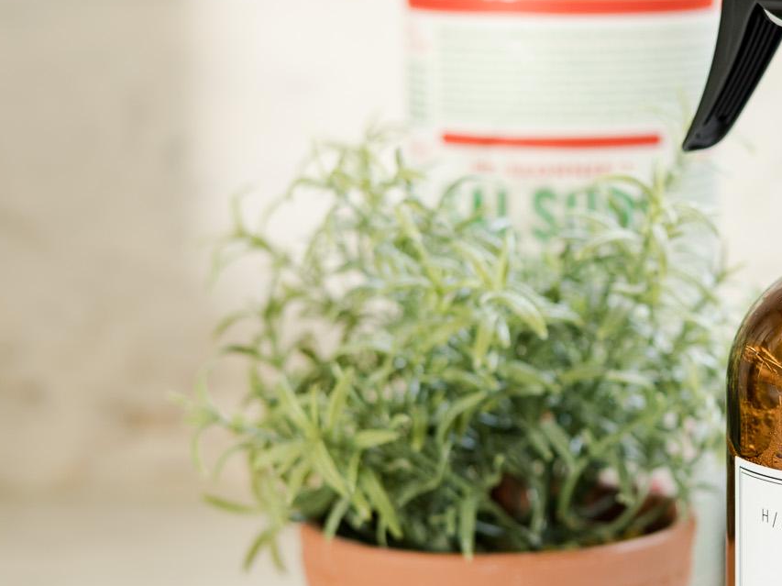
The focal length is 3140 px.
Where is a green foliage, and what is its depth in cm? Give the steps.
Location: (469, 366)
Endpoints: (205, 374), (721, 366)
Span in the image = √((721 - 205)² + (374 - 366)²) = 516 px
Physical span ≈ 11.5 cm
Depth = focal length × physical span / span in the image = 3140 × 11.5 / 516 = 70.0 cm
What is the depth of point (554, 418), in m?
0.702
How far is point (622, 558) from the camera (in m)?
0.671
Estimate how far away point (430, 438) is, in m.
0.694
